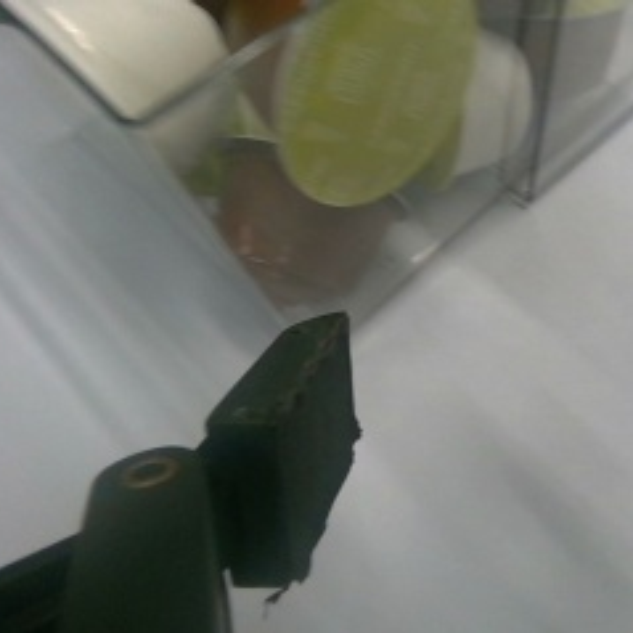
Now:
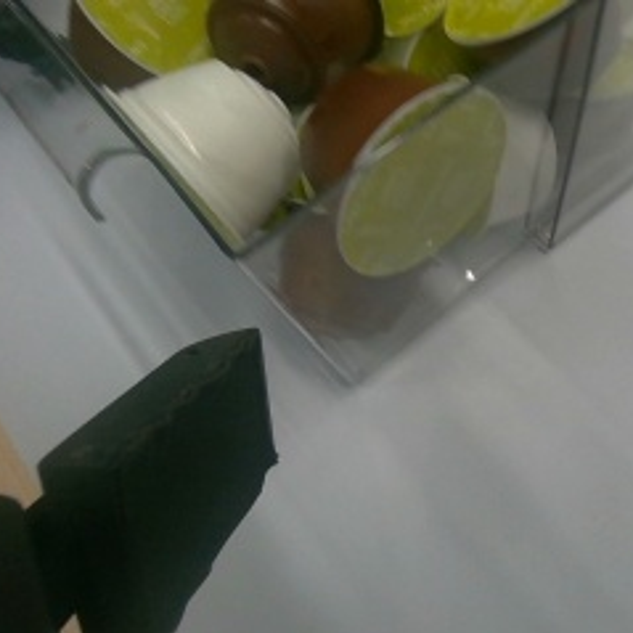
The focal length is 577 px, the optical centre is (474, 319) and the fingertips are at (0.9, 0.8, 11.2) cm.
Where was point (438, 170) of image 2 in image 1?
[398, 59]
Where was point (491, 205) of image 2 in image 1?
[461, 137]
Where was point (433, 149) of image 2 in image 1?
[389, 23]
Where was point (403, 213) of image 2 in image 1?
[359, 113]
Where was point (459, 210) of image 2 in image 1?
[426, 128]
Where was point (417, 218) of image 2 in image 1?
[376, 126]
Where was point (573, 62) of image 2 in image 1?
out of view
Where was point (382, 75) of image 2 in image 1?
out of view
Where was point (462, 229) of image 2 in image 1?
[430, 158]
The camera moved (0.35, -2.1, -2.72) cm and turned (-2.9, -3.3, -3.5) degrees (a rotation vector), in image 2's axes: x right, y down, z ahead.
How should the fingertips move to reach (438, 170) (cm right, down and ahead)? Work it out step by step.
In image 1: (398, 59)
Lens distortion: small
With the camera's turn undone = (398, 59) rotated by (2.9, 3.3, 3.5) degrees = (447, 21)
Disparity in y = 21 - 170 = -149 px
Pixels from centre = 21 - 319 = -298 px
Depth = (focal length * move down - pixels from centre * move ahead) / disparity = (577 * (-2.1) - (-298) * (-2.72)) / (-149) = (-1211.7 - 810.56) / (-149) = -2022.26 / (-149) = 13.6 cm
Right of the camera = (x - centre x) * depth / focal length = (438 - 474) * 13.6 / 577 = -0.8 cm
Down from the camera = (y - centre y) * depth / focal length = (170 - 319) * 13.6 / 577 = -3.5 cm
Offset = (right, down, depth) - fingertips = (-0.8, -3.5, 13.6) - (0.9, 0.8, 11.2) = (-1.7, -4.3, 2.4) cm
Is that point where the fingertips would close? no
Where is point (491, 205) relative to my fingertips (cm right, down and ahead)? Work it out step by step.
In image 1: (461, 137)
Lens distortion: small
With the camera's turn undone = (461, 137) rotated by (2.9, 3.3, 3.5) degrees = (507, 105)
Disparity in y = 105 - 205 = -100 px
Pixels from centre = 105 - 319 = -214 px
Depth = (focal length * move down - pixels from centre * move ahead) / disparity = (577 * (-2.1) - (-214) * (-2.72)) / (-100) = (-1211.7 - 582.08) / (-100) = -1793.78 / (-100) = 17.9 cm
Right of the camera = (x - centre x) * depth / focal length = (491 - 474) * 17.9 / 577 = 0.5 cm
Down from the camera = (y - centre y) * depth / focal length = (205 - 319) * 17.9 / 577 = -3.5 cm
Offset = (right, down, depth) - fingertips = (0.5, -3.5, 17.9) - (0.9, 0.8, 11.2) = (-0.4, -4.3, 6.7) cm
Is that point where the fingertips would close? no
